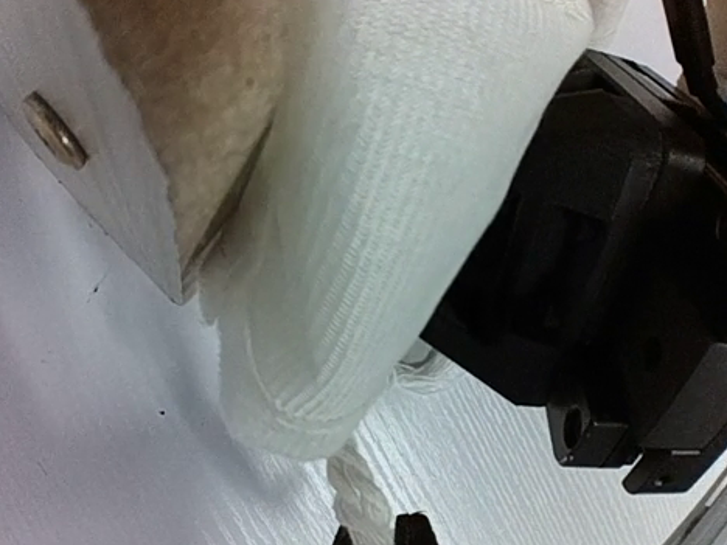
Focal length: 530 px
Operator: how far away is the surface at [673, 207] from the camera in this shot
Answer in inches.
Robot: Roughly 3.2 in.
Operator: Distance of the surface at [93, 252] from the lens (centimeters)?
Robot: Roughly 14.8 cm.
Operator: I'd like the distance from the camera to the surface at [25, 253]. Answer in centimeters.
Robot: Close to 14.1 cm.
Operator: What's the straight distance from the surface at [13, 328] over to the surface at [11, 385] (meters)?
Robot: About 0.017 m.
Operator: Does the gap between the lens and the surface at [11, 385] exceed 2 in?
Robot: yes
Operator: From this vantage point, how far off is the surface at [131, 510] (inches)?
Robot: It's roughly 5.5 in from the lens.
